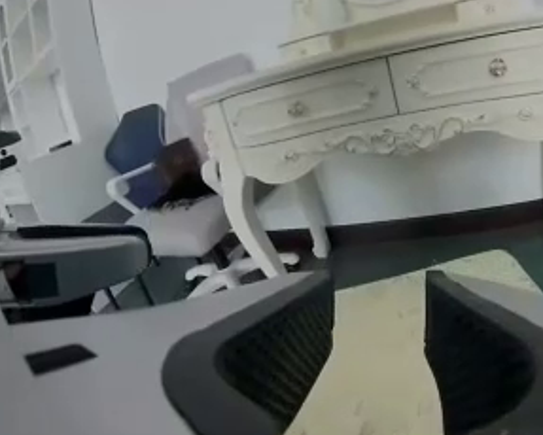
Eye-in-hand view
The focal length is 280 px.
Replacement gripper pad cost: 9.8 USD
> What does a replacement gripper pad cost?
A replacement gripper pad costs 9.8 USD.
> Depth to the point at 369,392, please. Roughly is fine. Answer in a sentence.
Along the camera's viewing axis, the point at 369,392 is 295 mm out.
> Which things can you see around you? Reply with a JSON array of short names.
["white dressing table", "chair with a blue backrest", "white shelves", "gripper fingers", "wall", "floor"]
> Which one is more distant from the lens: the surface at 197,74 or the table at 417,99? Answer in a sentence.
Given the surface at 197,74 and the table at 417,99, the farther one from the lens is the surface at 197,74.
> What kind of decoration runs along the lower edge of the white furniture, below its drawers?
Carved scrollwork
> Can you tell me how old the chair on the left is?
Can't tell from the photo
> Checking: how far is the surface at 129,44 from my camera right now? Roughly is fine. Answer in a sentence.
From where the picture was taken, the surface at 129,44 is about 1244 mm away.
